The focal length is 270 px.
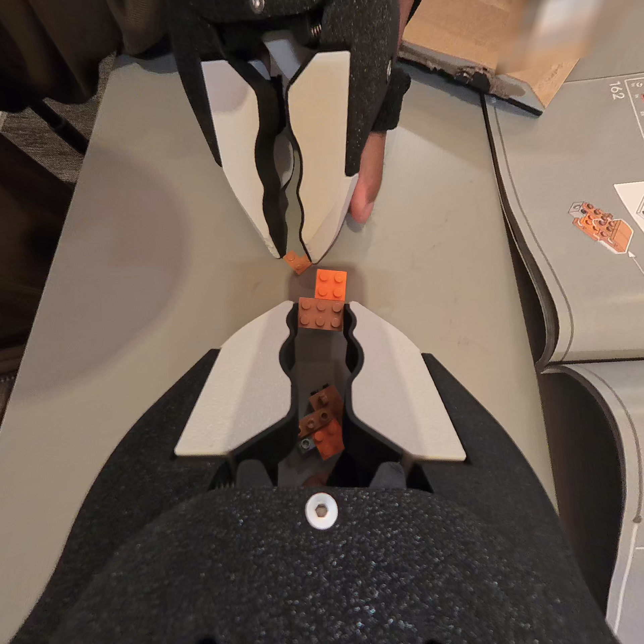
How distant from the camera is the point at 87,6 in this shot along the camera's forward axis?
0.18 meters

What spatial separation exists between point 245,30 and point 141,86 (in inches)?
6.60

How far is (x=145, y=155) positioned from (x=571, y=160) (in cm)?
28.8

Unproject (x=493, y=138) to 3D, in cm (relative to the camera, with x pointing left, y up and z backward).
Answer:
(-11.2, 12.0, -17.6)

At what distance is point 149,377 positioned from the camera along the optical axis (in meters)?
0.17

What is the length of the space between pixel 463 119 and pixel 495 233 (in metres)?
0.09

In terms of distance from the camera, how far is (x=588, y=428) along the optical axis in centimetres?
14.5

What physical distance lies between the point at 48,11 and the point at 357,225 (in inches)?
9.85

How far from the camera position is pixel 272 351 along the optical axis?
0.308ft

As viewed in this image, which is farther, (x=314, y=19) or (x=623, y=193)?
(x=623, y=193)

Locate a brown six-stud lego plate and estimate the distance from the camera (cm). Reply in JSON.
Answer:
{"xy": [320, 313], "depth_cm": 14.1}

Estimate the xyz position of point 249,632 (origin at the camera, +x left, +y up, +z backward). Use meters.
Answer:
(0.010, -0.043, -0.037)

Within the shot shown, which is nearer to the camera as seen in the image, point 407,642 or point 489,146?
point 407,642

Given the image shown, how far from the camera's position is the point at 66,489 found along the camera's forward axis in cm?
15.9

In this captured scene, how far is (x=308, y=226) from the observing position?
14.2 cm

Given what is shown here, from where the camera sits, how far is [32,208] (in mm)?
206

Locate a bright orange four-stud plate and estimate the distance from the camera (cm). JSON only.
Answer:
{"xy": [331, 284], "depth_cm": 14.5}

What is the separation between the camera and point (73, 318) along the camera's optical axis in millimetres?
179

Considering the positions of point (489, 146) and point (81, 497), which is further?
point (489, 146)
